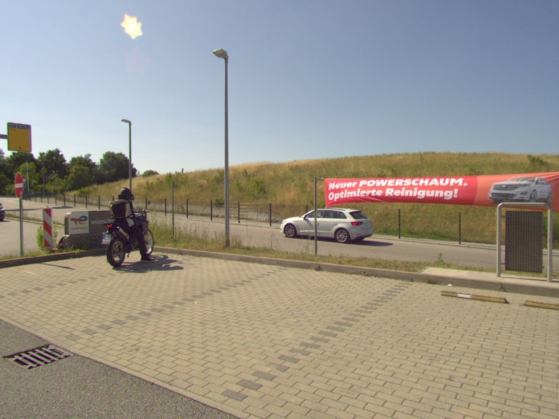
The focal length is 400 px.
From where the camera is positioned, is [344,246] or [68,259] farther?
[344,246]

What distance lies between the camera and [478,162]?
131 feet

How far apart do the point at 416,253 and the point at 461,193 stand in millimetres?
6718

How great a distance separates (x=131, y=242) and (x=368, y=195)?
5404 millimetres

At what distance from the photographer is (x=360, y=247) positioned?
1605cm

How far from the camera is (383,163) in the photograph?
4129 centimetres

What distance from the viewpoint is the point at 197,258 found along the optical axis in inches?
372

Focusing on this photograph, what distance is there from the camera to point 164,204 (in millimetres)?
42779

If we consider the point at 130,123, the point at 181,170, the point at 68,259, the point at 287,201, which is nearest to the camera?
the point at 68,259

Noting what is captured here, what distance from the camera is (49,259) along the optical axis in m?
9.03

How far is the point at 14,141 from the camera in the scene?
136 feet

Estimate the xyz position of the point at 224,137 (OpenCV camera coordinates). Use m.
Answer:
(-1.44, -1.84, 10.43)

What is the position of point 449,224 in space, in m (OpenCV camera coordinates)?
(10.63, 0.89, 26.23)

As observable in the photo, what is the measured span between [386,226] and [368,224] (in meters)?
1.15

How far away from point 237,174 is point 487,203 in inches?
1655

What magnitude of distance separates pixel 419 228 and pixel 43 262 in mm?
22419

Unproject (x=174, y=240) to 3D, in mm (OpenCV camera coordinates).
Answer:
(-3335, 950, 12573)

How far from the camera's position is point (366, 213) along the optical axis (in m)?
16.7

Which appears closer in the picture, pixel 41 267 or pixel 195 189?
pixel 41 267

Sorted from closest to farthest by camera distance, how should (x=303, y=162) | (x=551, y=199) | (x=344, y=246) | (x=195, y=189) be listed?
(x=551, y=199), (x=344, y=246), (x=195, y=189), (x=303, y=162)

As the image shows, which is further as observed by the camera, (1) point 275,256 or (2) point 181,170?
(2) point 181,170

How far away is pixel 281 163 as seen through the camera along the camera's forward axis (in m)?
49.8

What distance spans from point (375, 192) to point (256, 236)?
1068 centimetres
